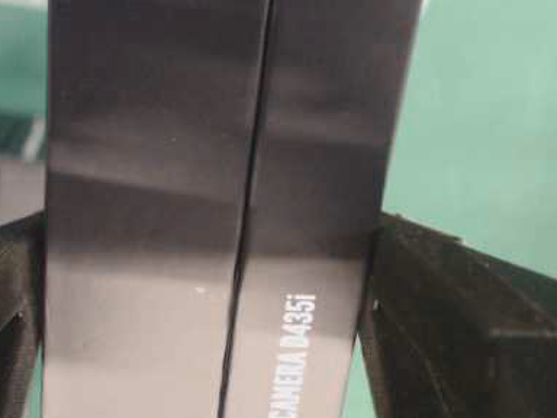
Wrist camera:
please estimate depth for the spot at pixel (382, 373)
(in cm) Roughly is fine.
14 centimetres.
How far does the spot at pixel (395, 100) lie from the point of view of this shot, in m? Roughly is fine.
0.13 metres.
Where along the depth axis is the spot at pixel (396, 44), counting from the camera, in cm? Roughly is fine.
12 centimetres.
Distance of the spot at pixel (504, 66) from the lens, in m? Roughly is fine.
0.46 metres.
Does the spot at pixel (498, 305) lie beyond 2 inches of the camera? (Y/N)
Y.
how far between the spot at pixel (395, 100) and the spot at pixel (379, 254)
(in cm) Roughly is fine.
2 centimetres.
